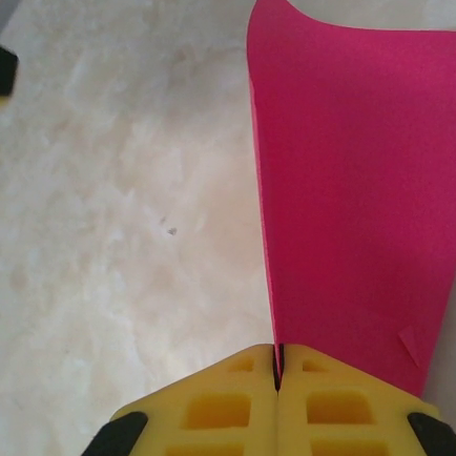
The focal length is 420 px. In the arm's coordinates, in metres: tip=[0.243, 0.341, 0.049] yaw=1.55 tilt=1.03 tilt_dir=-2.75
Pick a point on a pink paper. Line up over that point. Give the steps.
Pink paper: at (376, 120)
Where the gripper would land: (352, 377)
Error right in the picture ≈ 0.018 m
Error up in the picture ≈ 0.082 m
Picture right, in the arm's axes = (cos(yaw), sin(yaw)) = (cos(1.55), sin(1.55)) = (0.021, 1.000)
Picture up, in the arm's axes = (-sin(yaw), cos(yaw)) = (-1.000, 0.021)
Move = error right × picture right + error up × picture up = 0.018 × (0.021, 1.000) + 0.082 × (-1.000, 0.021) = (-0.082, 0.020) m
Target = tip + move = (0.243, 0.341) + (-0.082, 0.020) = (0.161, 0.361) m
Distance to move = √((-0.082)² + 0.020²) = 0.084 m
Lined up before the move (within 0.02 m)? 0.084 ≥ 0.02, so no
